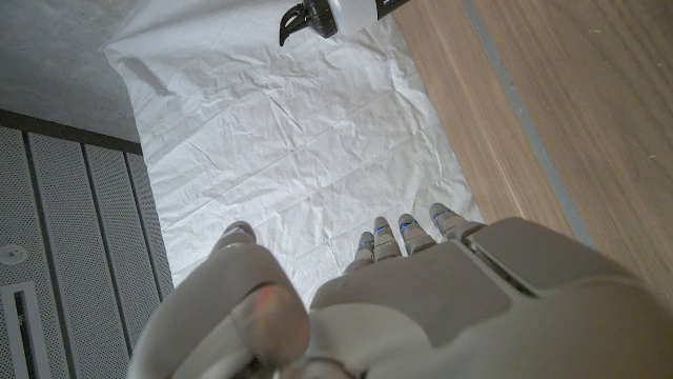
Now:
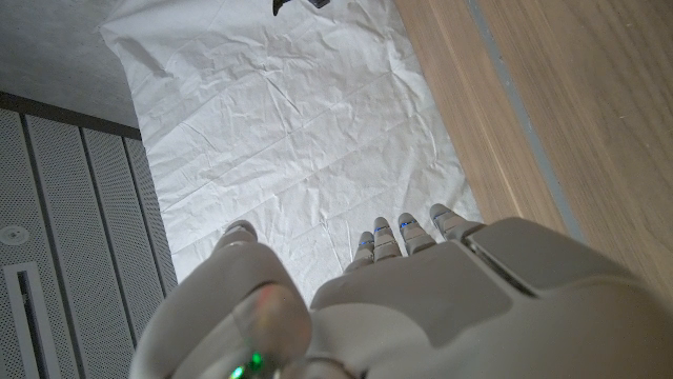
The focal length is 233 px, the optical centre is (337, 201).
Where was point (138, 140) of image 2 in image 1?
[139, 156]
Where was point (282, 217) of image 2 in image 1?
[285, 236]
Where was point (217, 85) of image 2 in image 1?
[219, 104]
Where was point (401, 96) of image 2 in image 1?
[404, 114]
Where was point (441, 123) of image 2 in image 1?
[445, 141]
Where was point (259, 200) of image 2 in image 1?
[261, 218]
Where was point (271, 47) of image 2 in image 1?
[274, 66]
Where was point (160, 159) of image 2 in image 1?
[161, 177]
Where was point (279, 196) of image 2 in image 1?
[282, 214]
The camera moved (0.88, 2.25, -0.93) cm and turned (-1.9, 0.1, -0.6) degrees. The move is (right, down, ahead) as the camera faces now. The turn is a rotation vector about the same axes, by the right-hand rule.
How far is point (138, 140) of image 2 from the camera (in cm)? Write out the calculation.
Same point in image 1: (139, 156)
Lens distortion: small
Corrected for the turn = (139, 156) rotated by (1.9, -0.1, 0.6) degrees = (137, 146)
Parallax in y = 146 - 140 = 6 px, too small to triangulate
Estimated depth: about 150.6 cm
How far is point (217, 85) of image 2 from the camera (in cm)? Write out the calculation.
Same point in image 1: (219, 104)
Lens distortion: small, but non-square pixels can throw off triangulation
Estimated depth: about 67.4 cm
